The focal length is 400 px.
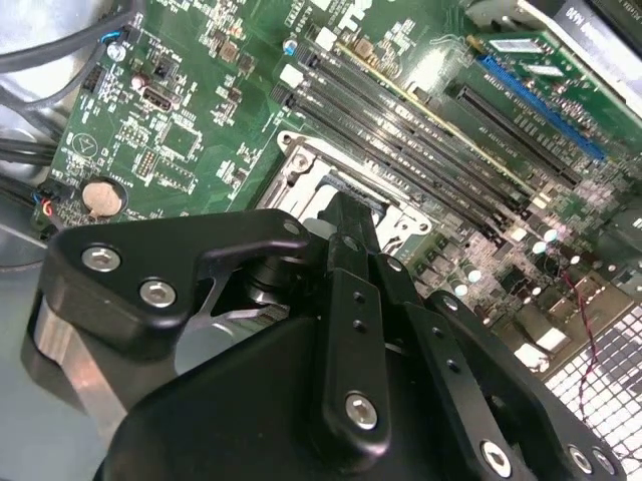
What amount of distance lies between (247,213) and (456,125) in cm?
14.8

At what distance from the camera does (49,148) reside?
0.216 metres

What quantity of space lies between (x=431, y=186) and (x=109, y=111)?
0.569 feet

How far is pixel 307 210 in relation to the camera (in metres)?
0.220

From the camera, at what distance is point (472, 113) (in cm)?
20.6

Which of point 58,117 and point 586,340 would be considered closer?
point 58,117

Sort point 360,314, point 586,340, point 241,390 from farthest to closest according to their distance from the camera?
1. point 586,340
2. point 360,314
3. point 241,390

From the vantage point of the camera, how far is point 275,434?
0.199 ft

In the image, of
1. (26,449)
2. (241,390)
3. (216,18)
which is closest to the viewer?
(241,390)

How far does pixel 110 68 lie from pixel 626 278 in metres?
0.302

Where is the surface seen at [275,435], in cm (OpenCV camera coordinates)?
(-0.7, 3.0, 6.1)

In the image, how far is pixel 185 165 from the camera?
0.698ft

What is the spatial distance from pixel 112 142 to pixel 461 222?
0.654 feet

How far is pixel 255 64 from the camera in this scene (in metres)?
0.192

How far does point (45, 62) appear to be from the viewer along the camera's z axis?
14.2 cm

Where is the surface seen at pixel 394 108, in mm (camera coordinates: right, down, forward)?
(38, -66, 201)

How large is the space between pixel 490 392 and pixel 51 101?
179 millimetres

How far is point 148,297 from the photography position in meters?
0.068

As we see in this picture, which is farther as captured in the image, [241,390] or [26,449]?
[26,449]

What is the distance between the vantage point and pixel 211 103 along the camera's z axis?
0.199 meters

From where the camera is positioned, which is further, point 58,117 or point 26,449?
point 26,449

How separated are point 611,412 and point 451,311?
0.285 m

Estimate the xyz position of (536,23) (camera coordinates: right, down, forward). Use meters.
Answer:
(0.072, -0.071, 0.130)
